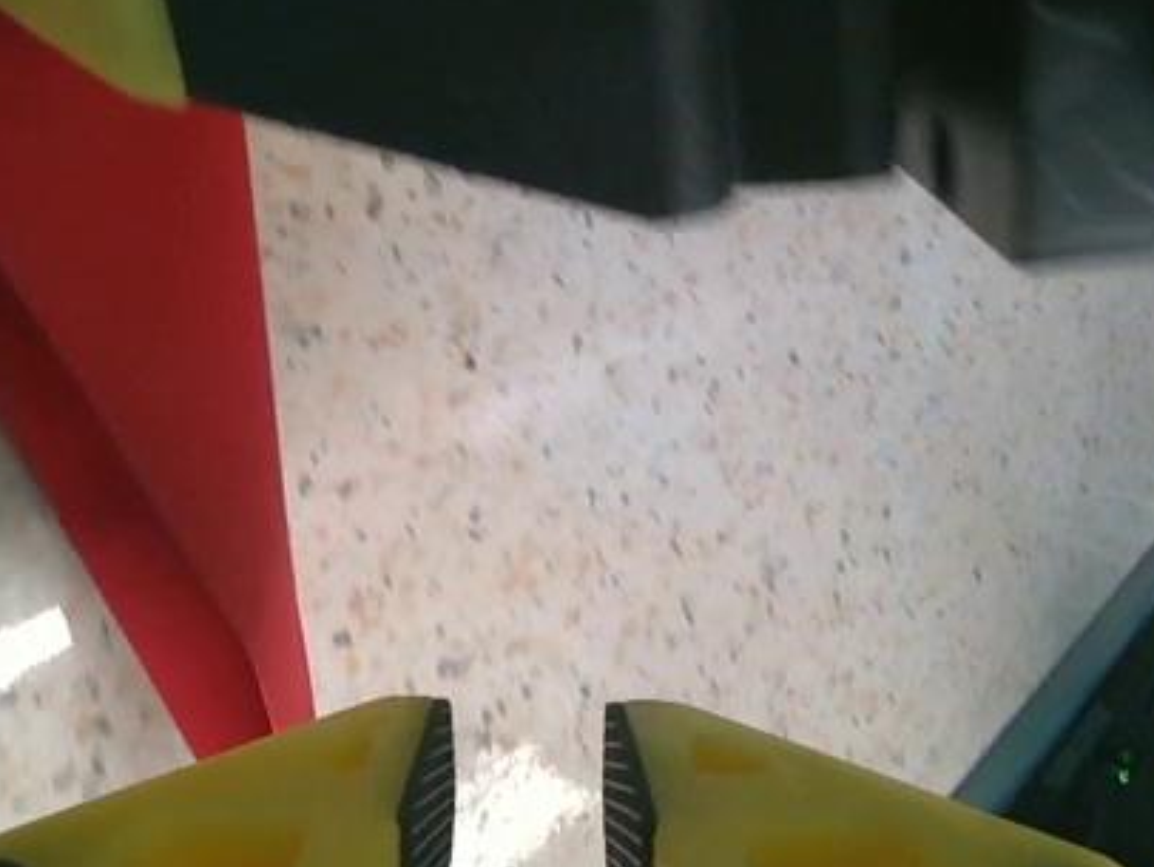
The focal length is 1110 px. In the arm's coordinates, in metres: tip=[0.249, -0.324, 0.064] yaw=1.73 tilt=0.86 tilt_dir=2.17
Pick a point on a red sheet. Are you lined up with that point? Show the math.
Red sheet: pixel (63, 220)
Going straight down, the gripper lands at: (217, 600)
Gap right in the image ≈ -0.015 m
Gap up in the image ≈ 0.044 m
Image right, in the arm's axes = (cos(yaw), sin(yaw)) = (cos(1.73), sin(1.73)) = (-0.159, 0.987)
Image up, in the arm's axes = (-sin(yaw), cos(yaw)) = (-0.987, -0.159)
Move = gap right × image right + gap up × image up = -0.015 × (-0.159, 0.987) + 0.044 × (-0.987, -0.159) = (-0.041, -0.022) m
Target = tip + move = (0.249, -0.324) + (-0.041, -0.022) = (0.208, -0.346) m
Distance to move = √((-0.041)² + (-0.022)²) = 0.047 m
Lined up (within 0.02 m)? 0.047 ≥ 0.02, so no
